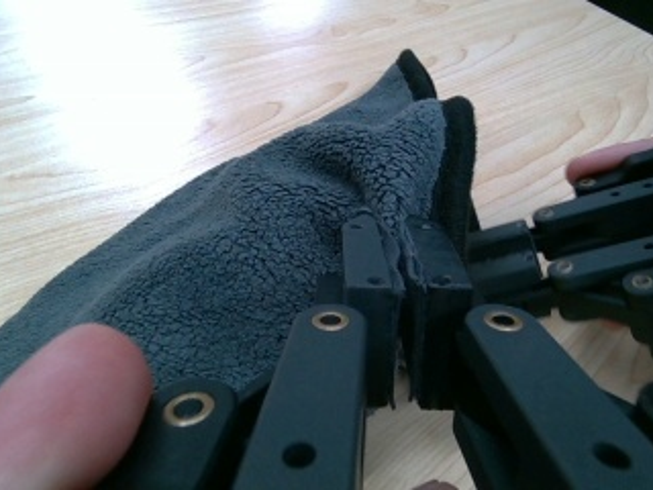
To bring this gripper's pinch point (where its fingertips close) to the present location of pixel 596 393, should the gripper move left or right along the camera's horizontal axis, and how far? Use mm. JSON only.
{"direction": "right", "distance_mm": 20}

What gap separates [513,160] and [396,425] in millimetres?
176

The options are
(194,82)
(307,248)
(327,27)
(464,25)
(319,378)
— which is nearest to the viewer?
(319,378)

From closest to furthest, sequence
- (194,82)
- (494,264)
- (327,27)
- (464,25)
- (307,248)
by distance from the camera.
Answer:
(307,248) < (494,264) < (194,82) < (327,27) < (464,25)

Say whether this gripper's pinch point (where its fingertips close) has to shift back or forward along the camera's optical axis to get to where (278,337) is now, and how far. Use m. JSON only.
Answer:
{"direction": "forward", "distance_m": 0.019}

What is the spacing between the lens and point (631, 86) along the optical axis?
33.5cm

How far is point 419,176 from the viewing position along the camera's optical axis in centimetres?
12.6

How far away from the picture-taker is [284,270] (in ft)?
0.429

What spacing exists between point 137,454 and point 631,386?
0.197 meters

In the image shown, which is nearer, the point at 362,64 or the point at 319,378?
the point at 319,378

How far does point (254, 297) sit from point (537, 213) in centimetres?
11.4

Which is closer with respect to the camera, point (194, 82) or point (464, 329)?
point (464, 329)

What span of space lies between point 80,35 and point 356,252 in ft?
0.923

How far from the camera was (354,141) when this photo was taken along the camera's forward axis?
0.137 metres

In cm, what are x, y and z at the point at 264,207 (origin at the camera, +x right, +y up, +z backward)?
(-1.9, 1.2, -13.7)

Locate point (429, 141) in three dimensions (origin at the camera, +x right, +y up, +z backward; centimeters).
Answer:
(3.1, 3.1, -13.1)

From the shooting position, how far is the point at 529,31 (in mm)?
372

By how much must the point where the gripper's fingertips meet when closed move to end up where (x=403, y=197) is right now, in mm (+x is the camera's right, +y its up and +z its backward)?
(6, 15, -8)

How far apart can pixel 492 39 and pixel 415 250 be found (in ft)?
1.089

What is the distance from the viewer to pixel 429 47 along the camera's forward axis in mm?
331

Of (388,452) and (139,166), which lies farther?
(139,166)

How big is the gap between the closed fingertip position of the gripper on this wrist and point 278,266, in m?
0.035

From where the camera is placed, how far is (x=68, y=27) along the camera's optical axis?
0.940 ft

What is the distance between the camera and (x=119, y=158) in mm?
220

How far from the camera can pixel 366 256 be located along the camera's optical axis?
3.64 inches

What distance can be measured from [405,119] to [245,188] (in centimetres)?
5.4

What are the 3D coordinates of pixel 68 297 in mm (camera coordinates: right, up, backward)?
(-91, -18, -159)
